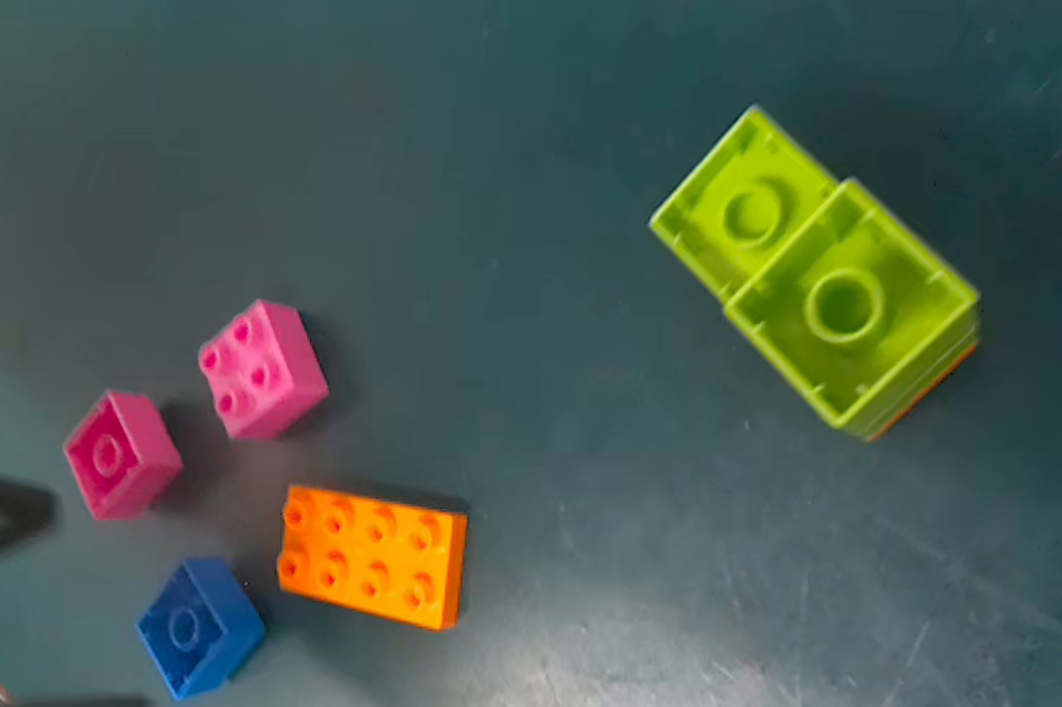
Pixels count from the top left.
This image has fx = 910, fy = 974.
### Would the blue lego brick @ (x=204, y=624) need a longer hook than the lime square brick @ (x=760, y=186) to pull it in to the camera?
A: yes
B: no
A

### Suppose you stand behind the camera facing the same way. Which shoulder, left or right, is the lime square brick @ (x=760, y=186) farther from?
A: right
B: left
B

### If the rule is 'grab the blue lego brick @ (x=204, y=624) unless it is closer to the camera than the lime square brick @ (x=760, y=186)', should the blue lego brick @ (x=204, y=624) be grabbed?
A: yes
B: no
A

